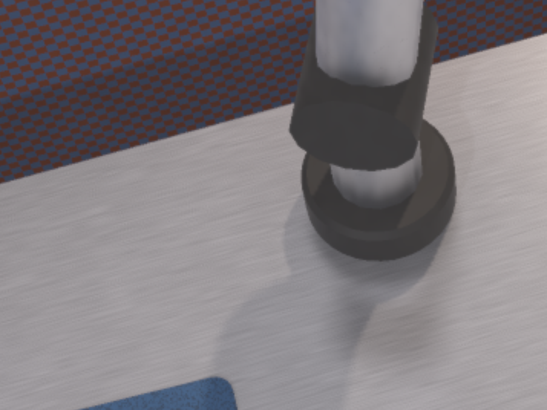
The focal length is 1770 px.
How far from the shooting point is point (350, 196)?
3.575 ft

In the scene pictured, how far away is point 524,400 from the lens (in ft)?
3.46

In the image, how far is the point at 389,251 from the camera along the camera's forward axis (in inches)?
43.19

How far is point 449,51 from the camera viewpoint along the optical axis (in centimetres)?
149.7

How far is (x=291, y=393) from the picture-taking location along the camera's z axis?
1.07m

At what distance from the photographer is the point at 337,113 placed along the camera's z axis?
3.209 ft

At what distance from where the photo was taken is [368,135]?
3.254 feet

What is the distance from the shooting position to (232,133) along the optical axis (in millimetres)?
1172
